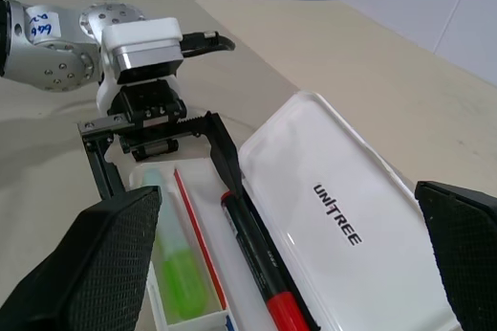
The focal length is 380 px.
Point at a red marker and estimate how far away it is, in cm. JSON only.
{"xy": [285, 312], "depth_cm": 23.3}
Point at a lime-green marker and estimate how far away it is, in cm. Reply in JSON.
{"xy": [183, 278], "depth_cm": 23.5}
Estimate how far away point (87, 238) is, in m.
0.068
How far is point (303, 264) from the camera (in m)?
0.263
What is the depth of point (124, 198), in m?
0.085
